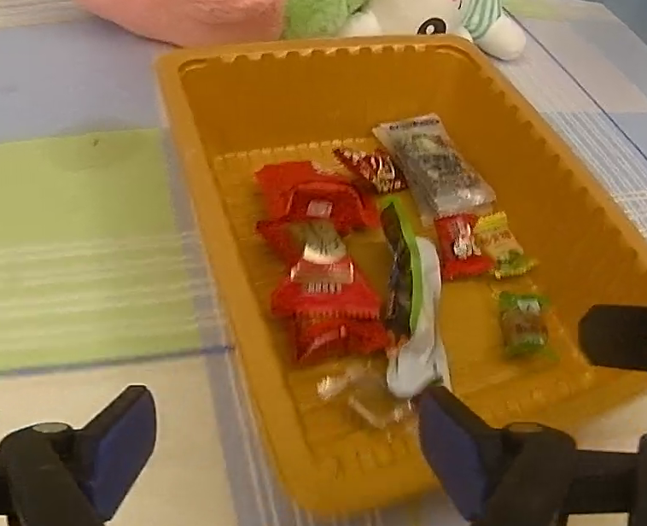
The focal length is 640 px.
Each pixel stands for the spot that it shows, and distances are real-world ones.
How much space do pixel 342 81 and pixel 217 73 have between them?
0.08 m

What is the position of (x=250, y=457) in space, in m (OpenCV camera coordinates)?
(-0.032, 0.086, 0.273)

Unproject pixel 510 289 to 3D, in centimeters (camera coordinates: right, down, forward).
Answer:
(10.7, 1.5, 35.3)

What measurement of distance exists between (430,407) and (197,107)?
0.913 feet

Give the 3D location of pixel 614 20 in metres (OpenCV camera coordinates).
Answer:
(0.347, -0.283, 0.659)

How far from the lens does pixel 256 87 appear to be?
0.37 metres

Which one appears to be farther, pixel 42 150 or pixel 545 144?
pixel 42 150

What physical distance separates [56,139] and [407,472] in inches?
12.28

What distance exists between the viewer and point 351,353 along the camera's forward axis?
1.004ft

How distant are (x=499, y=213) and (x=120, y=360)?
233 millimetres

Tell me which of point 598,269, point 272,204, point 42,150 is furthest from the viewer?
point 42,150

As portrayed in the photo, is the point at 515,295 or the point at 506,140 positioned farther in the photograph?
the point at 506,140

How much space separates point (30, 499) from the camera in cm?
7.4

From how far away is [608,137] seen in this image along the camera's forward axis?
0.48 m

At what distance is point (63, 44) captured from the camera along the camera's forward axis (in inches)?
18.41

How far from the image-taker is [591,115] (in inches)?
19.70

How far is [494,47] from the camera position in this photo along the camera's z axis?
1.725 ft

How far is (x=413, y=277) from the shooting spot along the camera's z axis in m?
0.31

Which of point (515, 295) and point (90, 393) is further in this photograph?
point (515, 295)

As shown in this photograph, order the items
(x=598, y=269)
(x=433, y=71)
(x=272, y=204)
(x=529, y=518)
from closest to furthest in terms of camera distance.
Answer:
(x=529, y=518)
(x=598, y=269)
(x=272, y=204)
(x=433, y=71)

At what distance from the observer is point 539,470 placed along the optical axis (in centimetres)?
8.6

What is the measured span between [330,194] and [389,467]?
17.8 cm

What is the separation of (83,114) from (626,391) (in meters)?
0.37
